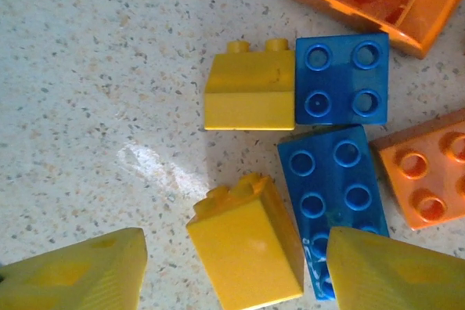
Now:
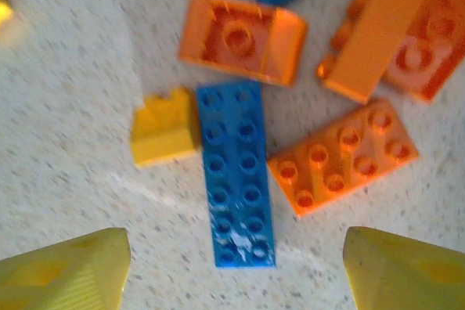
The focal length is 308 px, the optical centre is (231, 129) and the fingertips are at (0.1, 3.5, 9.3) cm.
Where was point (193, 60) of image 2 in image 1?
out of view
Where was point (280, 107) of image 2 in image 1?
[402, 79]
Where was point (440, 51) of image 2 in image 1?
out of view
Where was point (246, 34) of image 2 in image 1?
out of view
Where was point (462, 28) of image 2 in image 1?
out of view
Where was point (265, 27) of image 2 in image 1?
out of view
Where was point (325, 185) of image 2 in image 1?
out of view
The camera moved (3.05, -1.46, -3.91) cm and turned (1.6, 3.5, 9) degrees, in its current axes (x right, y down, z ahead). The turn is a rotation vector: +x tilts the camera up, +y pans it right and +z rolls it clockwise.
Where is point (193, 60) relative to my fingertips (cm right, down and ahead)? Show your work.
In image 1: out of view, so can't triangulate
Estimated depth ≈ 14.8 cm
Right of the camera = (x - centre x) · depth / focal length = (193 - 231) · 14.8 / 308 = -1.8 cm
Down from the camera = (y - centre y) · depth / focal length = (60 - 129) · 14.8 / 308 = -3.3 cm
From the fingertips = (right, down, depth) - fingertips = (-1.8, -3.3, 14.8) - (0.1, 3.5, 9.3) = (-1.9, -6.8, 5.5) cm
Between the fingers? no
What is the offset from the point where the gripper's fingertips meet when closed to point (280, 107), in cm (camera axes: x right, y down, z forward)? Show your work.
In image 1: (402, 79)
Lens distortion: small
With the camera's turn undone = (402, 79) rotated by (-1.6, -3.5, -9) degrees = (369, 65)
Disparity in x = 369 - 280 = 89 px
Pixels from centre = 369 - 231 = 138 px
Depth = (focal length · move right - pixels from centre · move ahead) / disparity = (308 · 3.05 - 138 · (-3.91)) / 89 = (939.4 - (-539.58)) / 89 = 1478.98 / 89 = 16.6 cm
Right of the camera = (x - centre x) · depth / focal length = (280 - 231) · 16.6 / 308 = 2.6 cm
Down from the camera = (y - centre y) · depth / focal length = (107 - 129) · 16.6 / 308 = -1.2 cm
From the fingertips = (right, down, depth) - fingertips = (2.6, -1.2, 16.6) - (0.1, 3.5, 9.3) = (2.5, -4.7, 7.3) cm
Between the fingers? no
